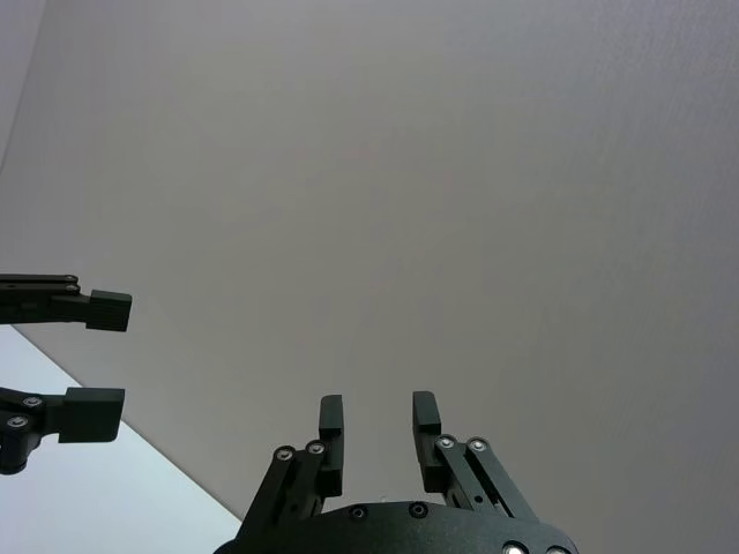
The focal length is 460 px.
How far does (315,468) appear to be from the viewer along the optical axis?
136 millimetres

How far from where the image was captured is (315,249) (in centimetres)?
36.6

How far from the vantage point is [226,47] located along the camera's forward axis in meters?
0.440

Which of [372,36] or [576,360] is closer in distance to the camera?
[576,360]

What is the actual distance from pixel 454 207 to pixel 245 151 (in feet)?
0.703

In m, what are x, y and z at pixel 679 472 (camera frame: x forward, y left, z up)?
(0.227, -0.158, -0.099)

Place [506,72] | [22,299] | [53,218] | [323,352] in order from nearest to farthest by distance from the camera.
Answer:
[22,299]
[506,72]
[323,352]
[53,218]

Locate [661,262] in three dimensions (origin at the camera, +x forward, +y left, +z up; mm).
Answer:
(241, -158, 8)

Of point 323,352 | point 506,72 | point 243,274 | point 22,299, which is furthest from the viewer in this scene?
point 243,274

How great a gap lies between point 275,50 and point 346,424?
328mm

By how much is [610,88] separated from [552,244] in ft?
0.315

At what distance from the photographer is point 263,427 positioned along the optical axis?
377 millimetres

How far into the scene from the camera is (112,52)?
21.97 inches

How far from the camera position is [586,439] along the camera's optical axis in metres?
0.251

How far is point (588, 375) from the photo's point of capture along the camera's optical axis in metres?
0.254

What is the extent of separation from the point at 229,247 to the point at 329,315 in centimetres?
13.1

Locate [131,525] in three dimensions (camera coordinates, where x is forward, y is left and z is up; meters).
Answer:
(0.333, 0.174, -0.184)

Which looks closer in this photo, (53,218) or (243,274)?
(243,274)

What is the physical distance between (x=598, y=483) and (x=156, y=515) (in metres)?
0.317

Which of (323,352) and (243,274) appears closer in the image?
(323,352)

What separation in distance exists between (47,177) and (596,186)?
0.678 metres

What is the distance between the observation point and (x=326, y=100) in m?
0.374

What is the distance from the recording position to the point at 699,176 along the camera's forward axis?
23.6cm
